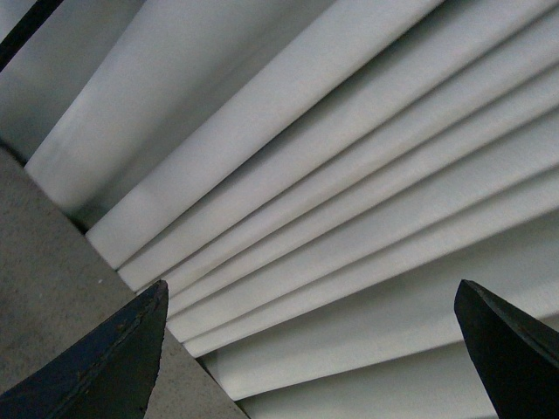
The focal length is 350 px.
depth order the point at x=366, y=74 vs the point at x=155, y=56 - farther: the point at x=155, y=56
the point at x=74, y=131 distance from lens: 34.3 cm
the point at x=366, y=74–the point at x=318, y=395 distance: 37.3 cm
further back: the point at x=137, y=153 or the point at x=318, y=395: the point at x=318, y=395
the point at x=543, y=389 observed depth: 7.1 cm
